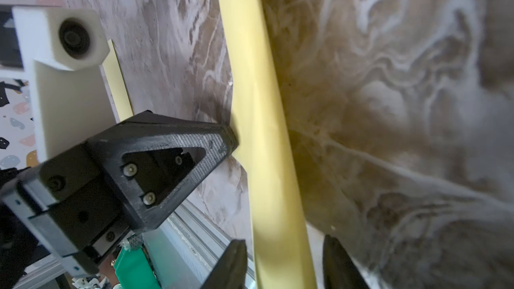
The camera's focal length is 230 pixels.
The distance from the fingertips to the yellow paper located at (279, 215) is 0.6in.
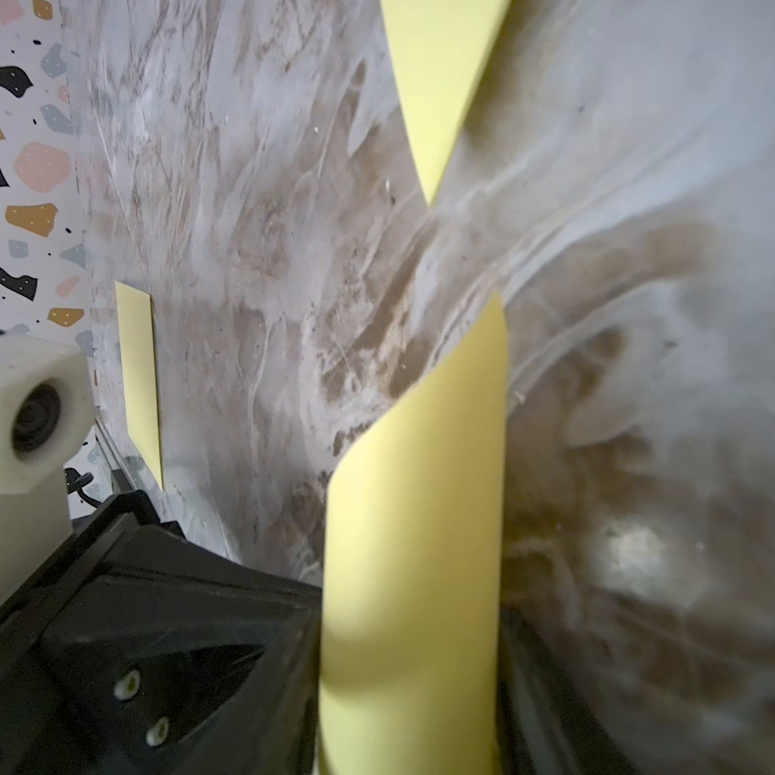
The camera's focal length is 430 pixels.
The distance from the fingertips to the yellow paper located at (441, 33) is 4.3in.
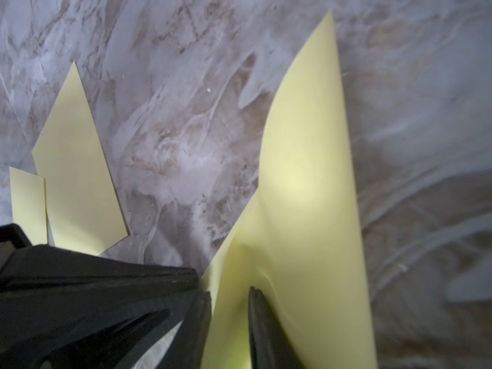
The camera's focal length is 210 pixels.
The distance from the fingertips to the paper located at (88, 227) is 6.1in.
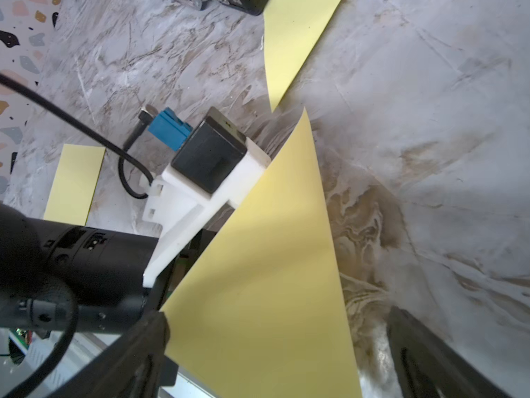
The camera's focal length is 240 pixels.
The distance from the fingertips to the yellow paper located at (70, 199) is 17.6in.
